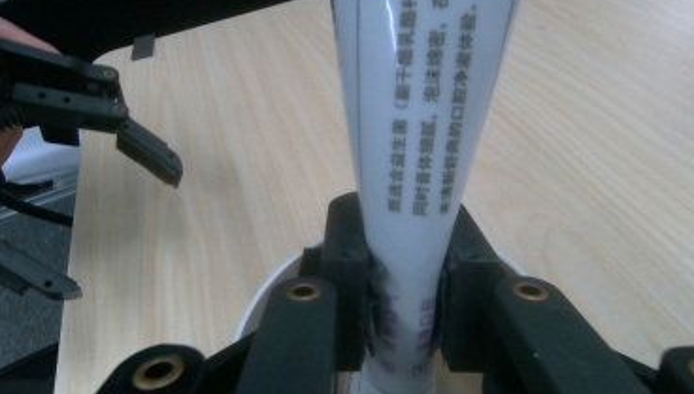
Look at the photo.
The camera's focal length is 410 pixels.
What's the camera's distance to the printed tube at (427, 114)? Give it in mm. 63 millimetres
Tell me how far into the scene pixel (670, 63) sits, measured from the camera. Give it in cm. 30.2 centimetres
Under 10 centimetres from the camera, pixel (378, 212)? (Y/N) Y
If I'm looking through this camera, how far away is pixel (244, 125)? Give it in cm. 30.9 centimetres
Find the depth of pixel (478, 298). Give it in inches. 3.0 inches
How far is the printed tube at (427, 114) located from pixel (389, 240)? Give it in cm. 2.5 centimetres
